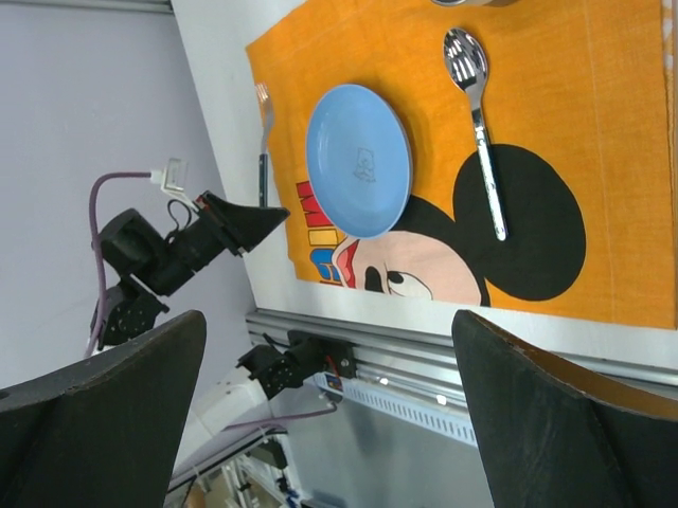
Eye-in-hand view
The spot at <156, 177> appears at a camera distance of 21.0 in.
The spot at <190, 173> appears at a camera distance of 37.3 in.
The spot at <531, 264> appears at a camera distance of 16.5 in.
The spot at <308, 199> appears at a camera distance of 26.8 in.
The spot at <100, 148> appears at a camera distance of 33.1 in.
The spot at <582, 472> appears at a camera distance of 2.9 in.
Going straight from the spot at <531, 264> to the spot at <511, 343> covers 13.7 in.
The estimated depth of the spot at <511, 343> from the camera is 4.2 in.
